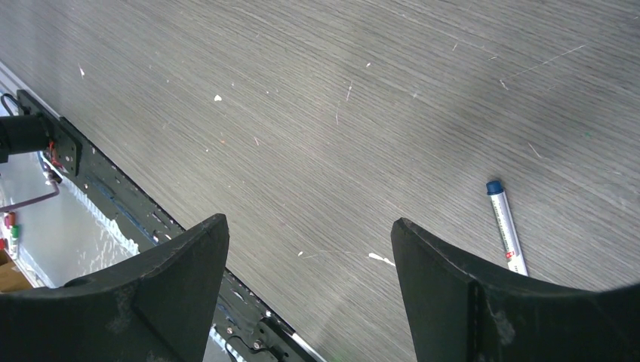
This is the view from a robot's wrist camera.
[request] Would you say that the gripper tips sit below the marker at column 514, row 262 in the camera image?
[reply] No.
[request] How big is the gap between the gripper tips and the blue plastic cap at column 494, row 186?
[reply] 14.7 centimetres.
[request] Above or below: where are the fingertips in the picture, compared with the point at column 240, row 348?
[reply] Above.
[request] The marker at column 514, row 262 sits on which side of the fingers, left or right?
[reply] Right.
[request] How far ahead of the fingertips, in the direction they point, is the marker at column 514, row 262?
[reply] 2.2 centimetres.
